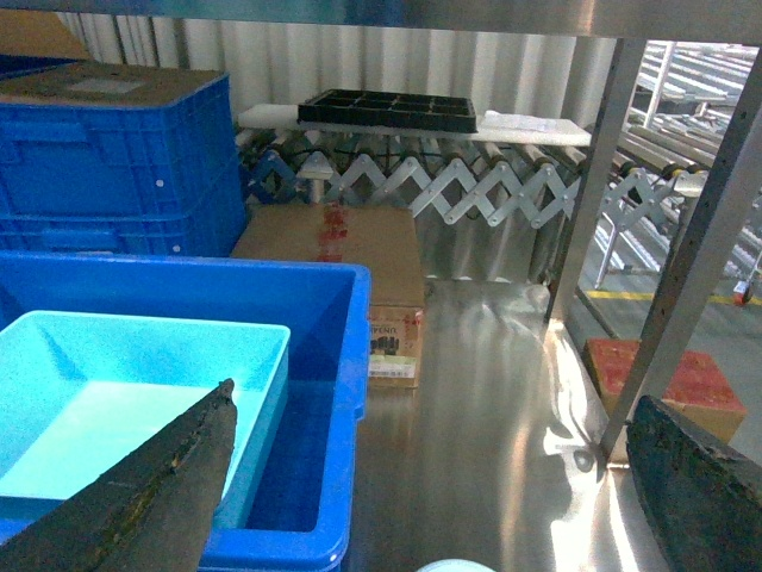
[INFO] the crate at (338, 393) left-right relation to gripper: Left
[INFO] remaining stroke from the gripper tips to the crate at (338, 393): 8.4 inches
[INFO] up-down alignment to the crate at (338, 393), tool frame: Down by 7.5 inches
